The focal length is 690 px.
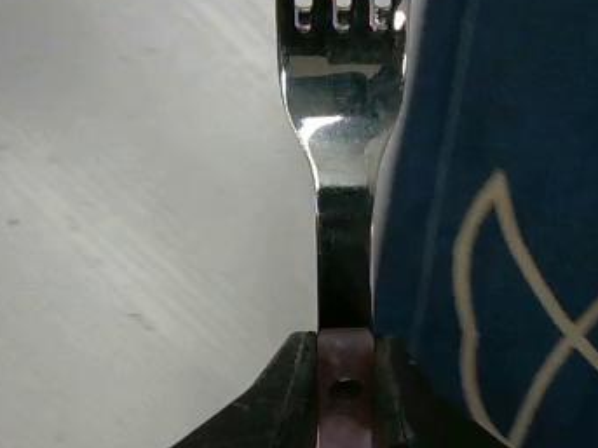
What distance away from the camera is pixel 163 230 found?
0.236 metres

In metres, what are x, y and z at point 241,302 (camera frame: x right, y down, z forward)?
(-0.019, 0.027, 0.237)

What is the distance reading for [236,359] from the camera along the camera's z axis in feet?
0.784

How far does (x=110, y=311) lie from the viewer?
23.9cm

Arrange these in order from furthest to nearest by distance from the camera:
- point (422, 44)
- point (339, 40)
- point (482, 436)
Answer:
point (422, 44), point (339, 40), point (482, 436)

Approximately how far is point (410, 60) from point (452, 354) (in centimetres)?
10.1

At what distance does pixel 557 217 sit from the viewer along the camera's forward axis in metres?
0.228

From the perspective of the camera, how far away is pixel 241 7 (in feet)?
0.752

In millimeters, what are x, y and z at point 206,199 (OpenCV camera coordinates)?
(-31, -8, 235)

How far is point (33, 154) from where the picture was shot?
0.235m

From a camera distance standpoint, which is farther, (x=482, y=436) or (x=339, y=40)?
(x=339, y=40)

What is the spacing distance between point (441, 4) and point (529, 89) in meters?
0.040

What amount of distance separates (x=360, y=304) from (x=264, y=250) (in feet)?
0.333

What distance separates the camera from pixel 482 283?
0.756ft

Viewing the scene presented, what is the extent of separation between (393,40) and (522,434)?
16.6 centimetres

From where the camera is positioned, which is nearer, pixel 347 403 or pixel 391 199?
pixel 347 403

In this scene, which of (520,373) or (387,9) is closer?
(387,9)

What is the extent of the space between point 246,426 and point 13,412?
18.2cm

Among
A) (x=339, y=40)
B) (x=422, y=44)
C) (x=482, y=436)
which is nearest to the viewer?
(x=482, y=436)

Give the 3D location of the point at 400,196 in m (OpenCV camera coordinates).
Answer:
(0.034, -0.009, 0.229)

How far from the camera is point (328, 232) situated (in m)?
0.135

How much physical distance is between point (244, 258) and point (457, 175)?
0.077 m

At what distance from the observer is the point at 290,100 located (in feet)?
0.419
